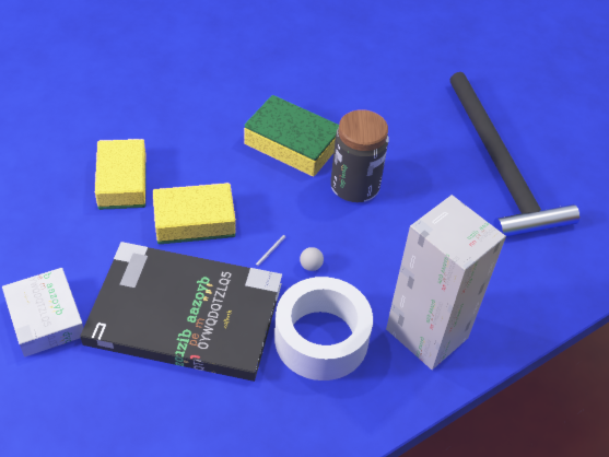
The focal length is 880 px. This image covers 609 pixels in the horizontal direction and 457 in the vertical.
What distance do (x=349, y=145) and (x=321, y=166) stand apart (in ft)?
0.383

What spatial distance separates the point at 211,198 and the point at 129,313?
18.6 centimetres

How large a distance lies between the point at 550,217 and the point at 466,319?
0.779 ft

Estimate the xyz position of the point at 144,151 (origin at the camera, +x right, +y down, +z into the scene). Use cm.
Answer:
(-21.3, -10.3, 117.4)

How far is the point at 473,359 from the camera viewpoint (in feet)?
3.362

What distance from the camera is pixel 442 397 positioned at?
99.1 cm

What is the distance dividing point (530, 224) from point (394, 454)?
36.1 cm

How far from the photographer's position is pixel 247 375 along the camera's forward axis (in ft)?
3.228

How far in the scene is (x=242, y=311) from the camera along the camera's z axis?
1025 mm

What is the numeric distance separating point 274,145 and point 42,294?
366 mm

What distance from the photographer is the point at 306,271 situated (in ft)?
3.579

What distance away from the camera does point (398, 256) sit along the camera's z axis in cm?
111.4

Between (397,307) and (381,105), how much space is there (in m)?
0.397

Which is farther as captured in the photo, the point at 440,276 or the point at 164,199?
the point at 164,199

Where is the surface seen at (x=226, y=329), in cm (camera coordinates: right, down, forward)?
(-8.9, 11.6, 100.8)

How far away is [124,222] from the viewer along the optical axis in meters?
1.124

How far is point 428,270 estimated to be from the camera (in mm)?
909

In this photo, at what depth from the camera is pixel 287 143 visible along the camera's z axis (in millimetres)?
1174

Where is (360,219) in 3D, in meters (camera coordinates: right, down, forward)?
(0.073, -0.012, 1.149)
